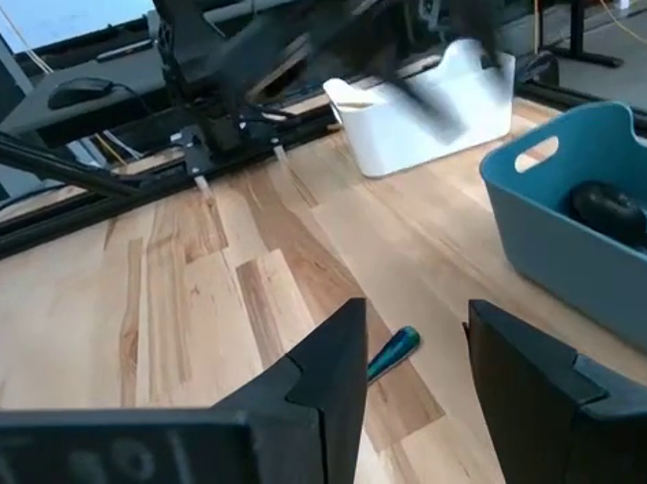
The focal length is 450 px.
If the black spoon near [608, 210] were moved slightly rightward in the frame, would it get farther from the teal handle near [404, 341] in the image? yes
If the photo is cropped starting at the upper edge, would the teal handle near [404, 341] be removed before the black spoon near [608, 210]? no
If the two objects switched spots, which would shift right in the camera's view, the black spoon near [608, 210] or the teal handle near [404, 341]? the teal handle
